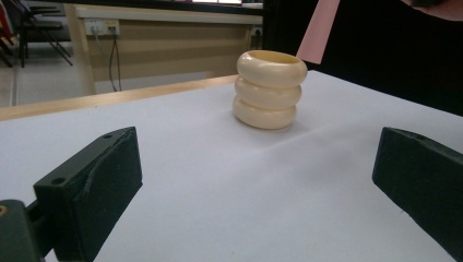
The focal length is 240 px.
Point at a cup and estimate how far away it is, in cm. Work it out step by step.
Location: (269, 90)
Edges: (235, 86), (300, 94)
Size in pixels = sqrt((300 - 235)^2 + (94 - 86)^2) = 65 px
Physical size: about 9.5 cm
Depth = focal length * physical size / size in pixels = 240 * 9.5 / 65 = 35.1 cm
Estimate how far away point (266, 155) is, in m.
0.299
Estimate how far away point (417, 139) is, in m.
0.077
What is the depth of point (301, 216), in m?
0.219
